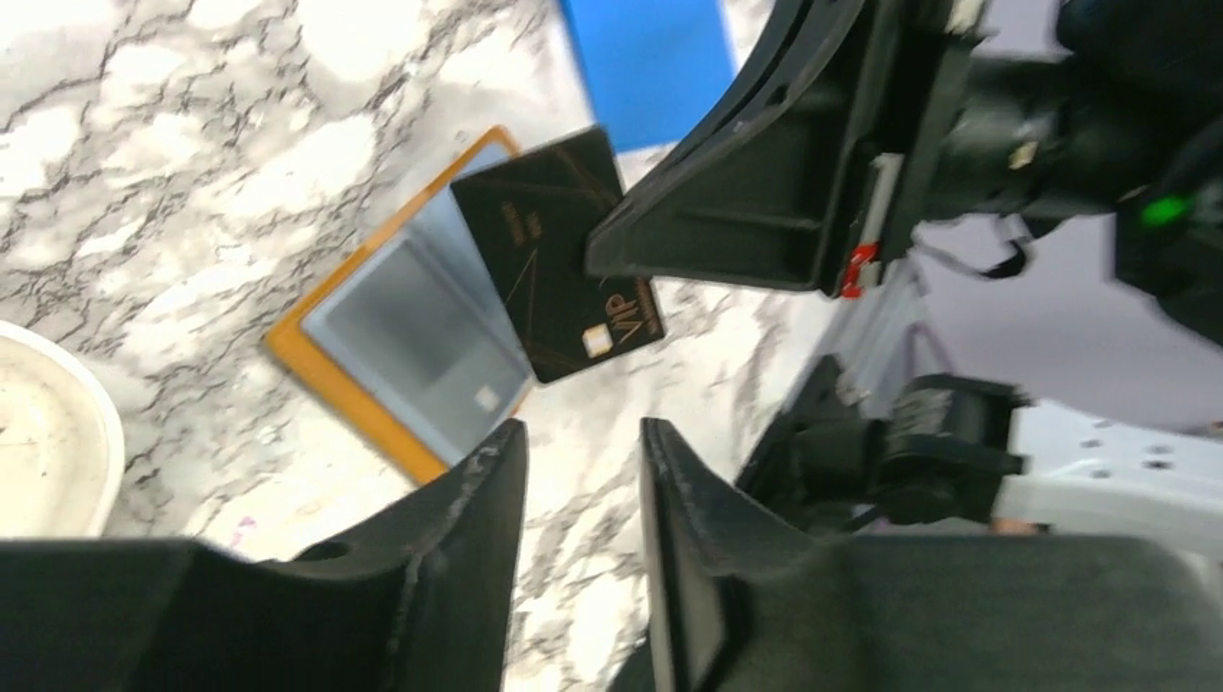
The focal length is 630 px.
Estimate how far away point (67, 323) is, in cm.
19.7
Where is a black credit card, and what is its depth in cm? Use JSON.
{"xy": [541, 198], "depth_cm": 20.7}
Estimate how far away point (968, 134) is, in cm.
19.8
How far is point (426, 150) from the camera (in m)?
0.292
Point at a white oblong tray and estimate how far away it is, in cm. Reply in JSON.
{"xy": [61, 428], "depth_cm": 19.3}
